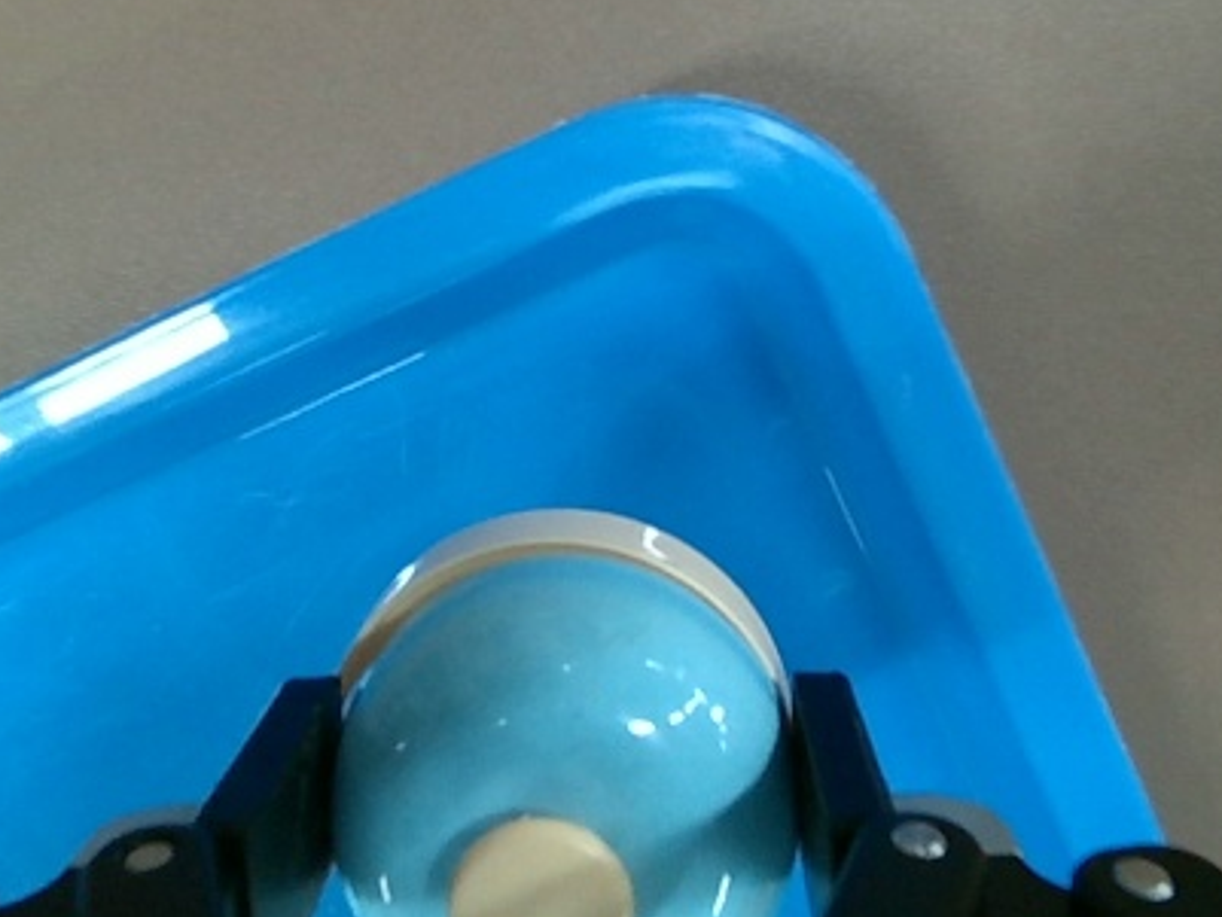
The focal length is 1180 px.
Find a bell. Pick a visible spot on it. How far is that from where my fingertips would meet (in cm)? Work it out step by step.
Where the fingertips would meet: at (563, 726), depth: about 16.4 cm
Bell: at (559, 781), depth: about 12.4 cm
Ahead = object depth - fingertip depth = 12.4 - 16.4 = -4.0 cm
Right of the fingertips: about 0.2 cm
Down from the fingertips: about -0.8 cm
Straight-line distance = sqrt(ahead^2 + right^2 + down^2) = sqrt((-4.0)^2 + 0.2^2 + (-0.8)^2) = 4.1 cm
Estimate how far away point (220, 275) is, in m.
0.207
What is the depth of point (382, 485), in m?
0.208
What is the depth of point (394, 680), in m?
0.135
